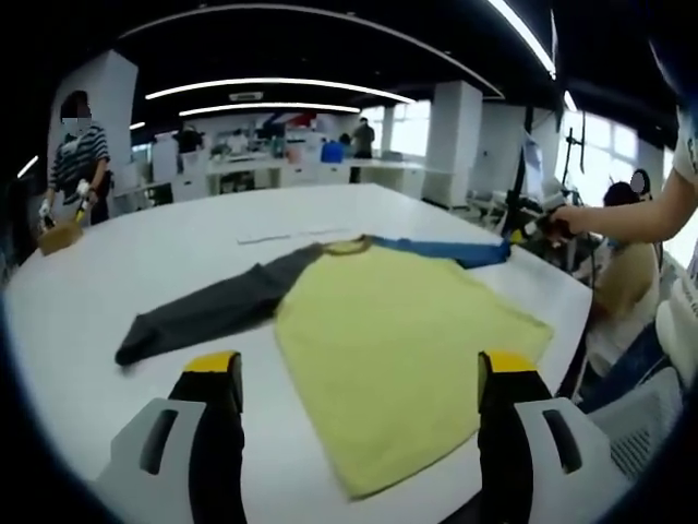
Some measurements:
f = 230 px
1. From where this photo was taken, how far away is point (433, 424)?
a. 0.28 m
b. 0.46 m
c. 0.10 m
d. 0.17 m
d
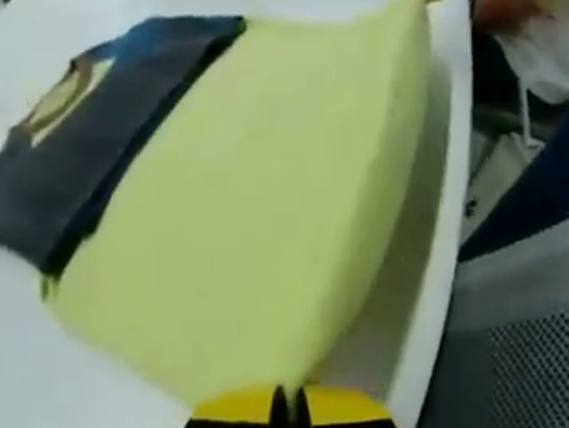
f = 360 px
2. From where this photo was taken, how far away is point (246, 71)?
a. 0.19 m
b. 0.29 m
b
